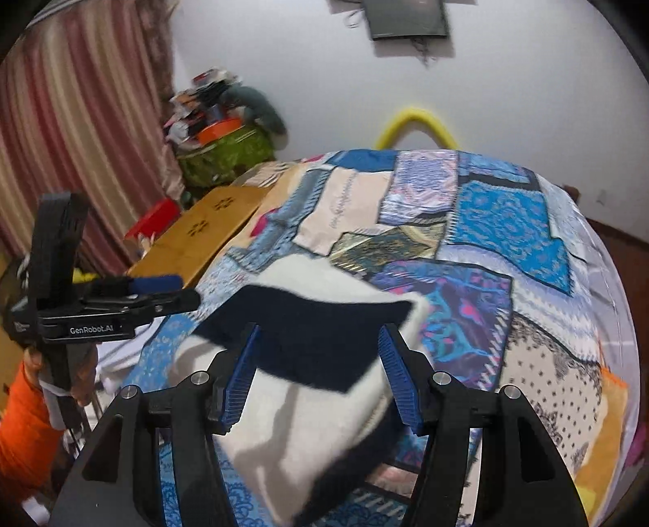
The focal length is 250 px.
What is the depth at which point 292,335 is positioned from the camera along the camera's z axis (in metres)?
0.204

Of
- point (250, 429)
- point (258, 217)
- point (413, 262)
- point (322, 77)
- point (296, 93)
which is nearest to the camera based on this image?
point (250, 429)

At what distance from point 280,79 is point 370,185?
1.241 metres

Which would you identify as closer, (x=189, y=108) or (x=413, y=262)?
(x=413, y=262)

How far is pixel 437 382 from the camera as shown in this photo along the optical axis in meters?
0.071

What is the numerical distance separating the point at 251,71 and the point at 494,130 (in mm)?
1539

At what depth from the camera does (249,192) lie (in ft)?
2.744

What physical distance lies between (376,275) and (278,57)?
156.3cm

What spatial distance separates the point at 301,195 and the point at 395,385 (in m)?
0.606

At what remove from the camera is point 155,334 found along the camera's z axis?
398 millimetres

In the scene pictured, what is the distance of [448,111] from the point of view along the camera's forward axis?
40.99 inches

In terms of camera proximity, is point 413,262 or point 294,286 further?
point 413,262

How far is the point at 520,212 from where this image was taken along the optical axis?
0.411 metres

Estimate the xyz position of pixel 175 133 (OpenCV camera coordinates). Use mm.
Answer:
(-1061, -947, 1408)

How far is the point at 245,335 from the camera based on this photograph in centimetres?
10.4

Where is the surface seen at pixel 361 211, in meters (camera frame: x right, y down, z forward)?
(0.087, -0.120, 0.572)

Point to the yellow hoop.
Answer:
(415, 124)

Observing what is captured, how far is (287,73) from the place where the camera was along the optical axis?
1229mm
